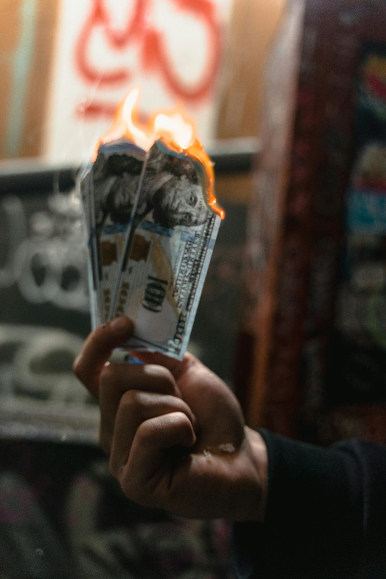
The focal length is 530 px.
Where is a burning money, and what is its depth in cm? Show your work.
Position in the image: (150, 228)
Opposite edges: (134, 91), (153, 351)
Size in pixels = √((153 − 134)² + (351 − 91)²) = 261 px
Actual size ≈ 15.3 cm
Distance from the camera = focal length × actual size / size in pixels = 530 × 15.3 / 261 = 31.1 cm
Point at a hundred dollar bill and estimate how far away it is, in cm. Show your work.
Position in the image: (165, 252)
Opposite edges: (153, 349), (179, 153)
Size in pixels = √((179 − 153)² + (349 − 153)²) = 198 px
Actual size ≈ 11.5 cm
Distance from the camera = focal length × actual size / size in pixels = 530 × 11.5 / 198 = 30.8 cm
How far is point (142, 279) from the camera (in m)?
0.312
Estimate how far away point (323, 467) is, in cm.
35.5
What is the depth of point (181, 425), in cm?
30.1
